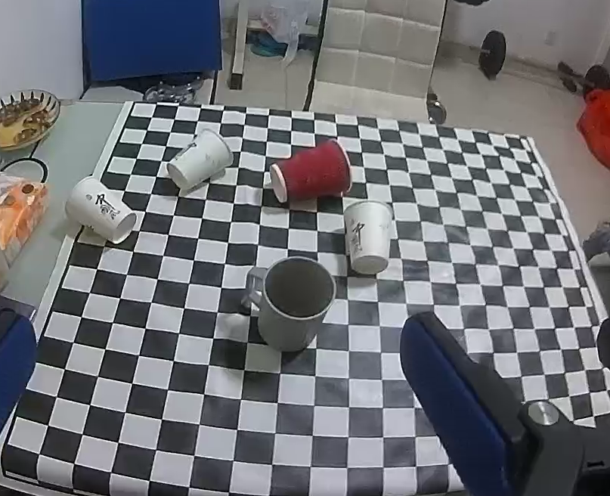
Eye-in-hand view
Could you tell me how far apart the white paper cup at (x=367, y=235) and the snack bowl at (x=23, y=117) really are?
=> Going straight from the white paper cup at (x=367, y=235) to the snack bowl at (x=23, y=117) covers 671 millimetres.
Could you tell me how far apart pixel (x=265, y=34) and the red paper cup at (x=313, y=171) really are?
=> Going straight from pixel (x=265, y=34) to the red paper cup at (x=313, y=171) covers 1937 millimetres.
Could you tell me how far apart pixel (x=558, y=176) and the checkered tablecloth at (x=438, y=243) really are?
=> Going straight from pixel (x=558, y=176) to the checkered tablecloth at (x=438, y=243) covers 1793 millimetres.
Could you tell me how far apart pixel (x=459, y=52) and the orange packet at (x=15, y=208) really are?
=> Going straight from pixel (x=459, y=52) to the orange packet at (x=15, y=208) covers 2787 millimetres.
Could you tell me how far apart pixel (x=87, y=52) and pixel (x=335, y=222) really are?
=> Going straight from pixel (x=87, y=52) to pixel (x=335, y=222) covers 1049 millimetres.
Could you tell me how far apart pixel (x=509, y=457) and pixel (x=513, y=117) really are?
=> Going straight from pixel (x=509, y=457) to pixel (x=513, y=117) covers 2683 millimetres.
